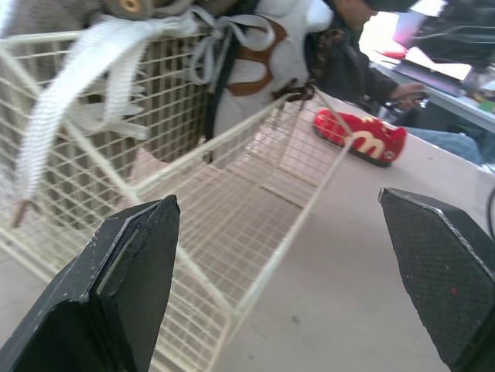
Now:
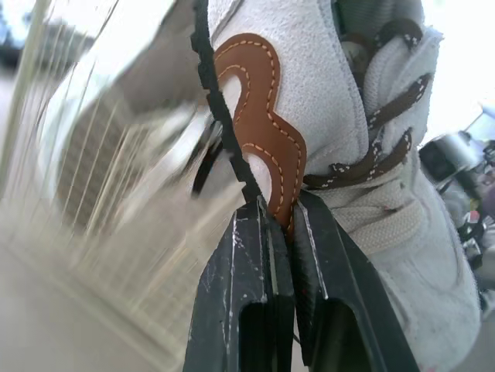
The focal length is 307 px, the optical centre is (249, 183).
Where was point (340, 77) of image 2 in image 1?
moved
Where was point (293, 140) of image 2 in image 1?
moved
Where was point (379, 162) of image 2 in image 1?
moved
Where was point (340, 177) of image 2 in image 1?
moved
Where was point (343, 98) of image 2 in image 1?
moved
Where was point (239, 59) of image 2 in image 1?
moved
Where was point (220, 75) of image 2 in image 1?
moved
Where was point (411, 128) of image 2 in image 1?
moved
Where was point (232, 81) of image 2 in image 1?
moved
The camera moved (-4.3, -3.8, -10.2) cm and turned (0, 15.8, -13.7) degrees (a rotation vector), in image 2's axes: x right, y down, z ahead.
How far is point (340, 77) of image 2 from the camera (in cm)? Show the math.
Same point in image 1: it moved, so can't triangulate
Depth ≈ 7.9 cm
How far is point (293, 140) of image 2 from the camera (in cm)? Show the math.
Same point in image 1: it moved, so can't triangulate
Depth ≈ 7.7 cm
